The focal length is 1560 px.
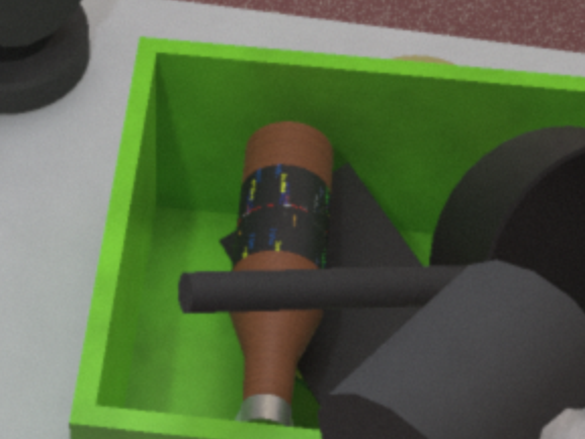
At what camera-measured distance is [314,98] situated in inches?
41.69

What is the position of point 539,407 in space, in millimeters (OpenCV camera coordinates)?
(85, 65, 550)

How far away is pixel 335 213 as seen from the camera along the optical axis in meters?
1.06

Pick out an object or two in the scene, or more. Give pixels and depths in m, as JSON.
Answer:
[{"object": "bottle", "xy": [280, 239], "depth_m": 0.978}]

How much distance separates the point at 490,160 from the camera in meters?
0.93

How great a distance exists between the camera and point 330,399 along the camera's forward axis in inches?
22.10

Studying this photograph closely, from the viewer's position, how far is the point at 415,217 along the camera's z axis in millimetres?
1154

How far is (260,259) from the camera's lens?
0.97 metres

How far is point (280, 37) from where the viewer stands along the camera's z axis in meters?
1.29

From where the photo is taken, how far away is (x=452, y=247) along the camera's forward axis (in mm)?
905

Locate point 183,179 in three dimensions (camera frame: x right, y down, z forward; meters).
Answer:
(-0.080, -0.030, 1.137)
